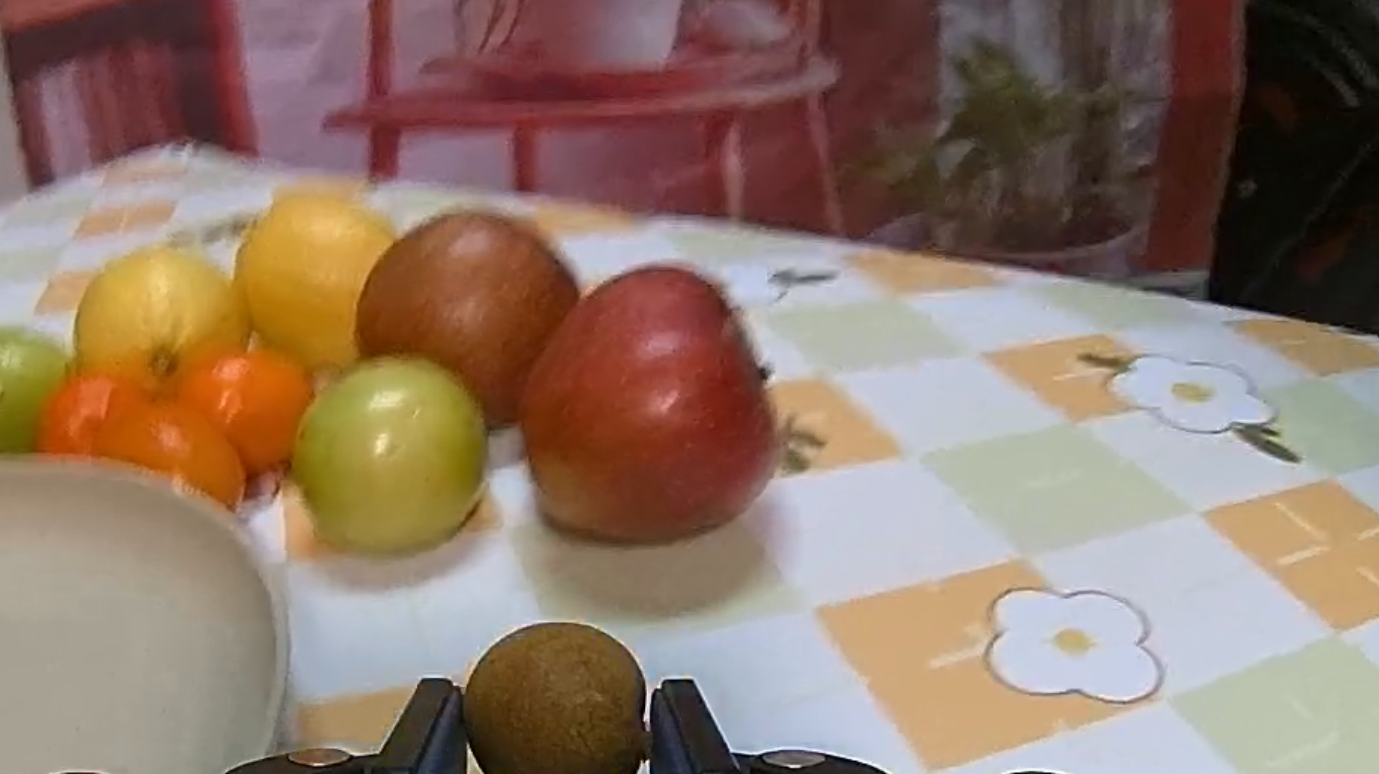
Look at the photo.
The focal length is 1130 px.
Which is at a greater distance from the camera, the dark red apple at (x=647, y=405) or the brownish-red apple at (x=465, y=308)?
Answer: the brownish-red apple
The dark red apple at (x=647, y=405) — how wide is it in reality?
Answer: 5.6 centimeters
